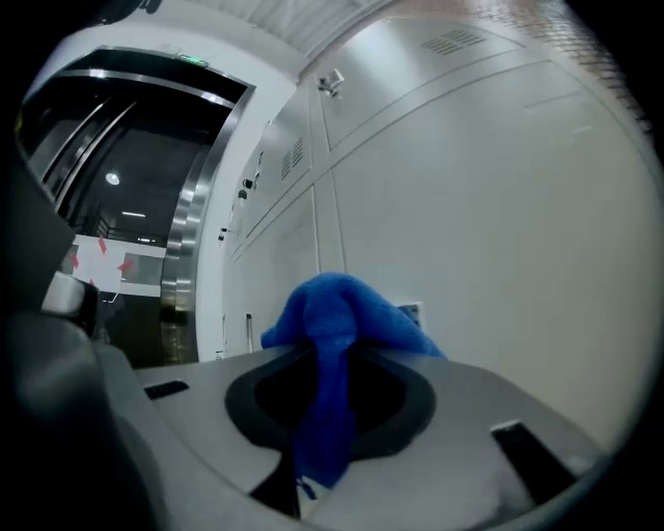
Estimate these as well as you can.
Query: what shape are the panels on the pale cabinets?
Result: they're rectangular, though the lens makes their edges look curved.
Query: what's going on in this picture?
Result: a wide-angle gripper view shows a blue cloth in front of pale metal cabinet doors, with a dark glass doorway off to the left.
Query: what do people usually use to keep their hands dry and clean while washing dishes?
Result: rubber gloves
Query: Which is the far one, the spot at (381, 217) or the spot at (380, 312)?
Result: The spot at (381, 217), it's more distant.
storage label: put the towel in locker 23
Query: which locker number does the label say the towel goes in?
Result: locker 23
